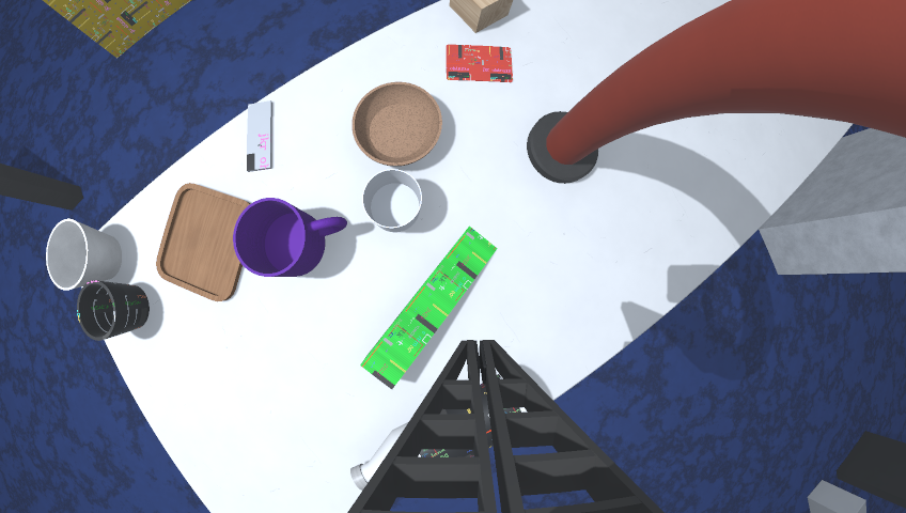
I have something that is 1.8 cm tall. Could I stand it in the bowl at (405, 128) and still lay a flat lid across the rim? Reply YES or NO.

YES

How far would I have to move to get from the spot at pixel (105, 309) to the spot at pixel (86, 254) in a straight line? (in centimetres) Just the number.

9.2

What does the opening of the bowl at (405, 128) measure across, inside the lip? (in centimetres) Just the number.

9.7

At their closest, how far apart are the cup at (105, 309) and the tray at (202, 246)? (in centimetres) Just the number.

4.0

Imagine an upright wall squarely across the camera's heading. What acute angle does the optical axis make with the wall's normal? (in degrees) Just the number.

85

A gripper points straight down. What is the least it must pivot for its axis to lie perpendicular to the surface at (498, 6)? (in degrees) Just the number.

89

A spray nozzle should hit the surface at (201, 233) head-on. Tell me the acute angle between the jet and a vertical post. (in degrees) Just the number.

0

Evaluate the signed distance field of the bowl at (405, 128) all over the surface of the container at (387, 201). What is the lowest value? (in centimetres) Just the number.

1.1

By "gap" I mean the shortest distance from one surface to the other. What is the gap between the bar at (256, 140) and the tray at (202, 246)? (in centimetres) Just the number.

3.5

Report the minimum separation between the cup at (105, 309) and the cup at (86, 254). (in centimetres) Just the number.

0.6

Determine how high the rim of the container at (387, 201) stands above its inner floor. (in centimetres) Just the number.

5.6

